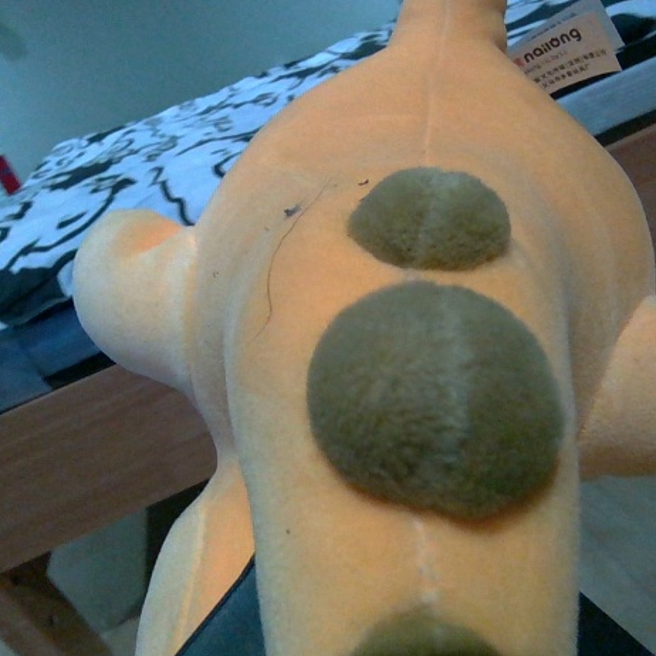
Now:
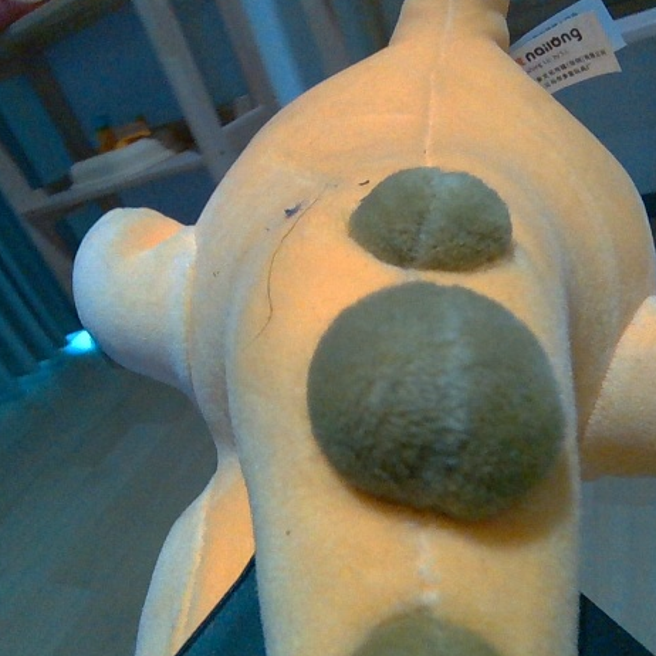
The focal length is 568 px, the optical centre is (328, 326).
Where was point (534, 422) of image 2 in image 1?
on the gripper
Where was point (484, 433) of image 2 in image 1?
on the gripper
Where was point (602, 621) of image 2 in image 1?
on the gripper
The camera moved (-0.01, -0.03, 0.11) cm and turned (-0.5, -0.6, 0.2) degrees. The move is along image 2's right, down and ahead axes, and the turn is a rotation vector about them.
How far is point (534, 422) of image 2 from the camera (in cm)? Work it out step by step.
Same point in image 1: it moves with the camera, so can't triangulate
Depth ≈ 5.7 cm
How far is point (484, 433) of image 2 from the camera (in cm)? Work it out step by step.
Same point in image 1: it moves with the camera, so can't triangulate
Depth ≈ 5.4 cm
